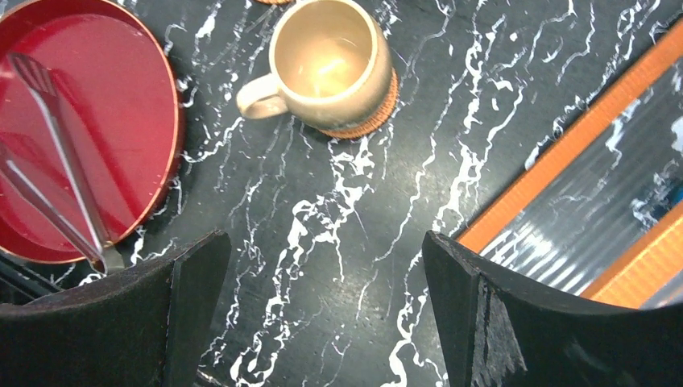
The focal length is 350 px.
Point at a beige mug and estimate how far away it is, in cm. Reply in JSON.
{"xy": [325, 84], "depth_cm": 32.5}
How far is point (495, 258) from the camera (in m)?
0.327
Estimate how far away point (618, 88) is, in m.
0.294
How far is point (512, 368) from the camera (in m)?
0.074
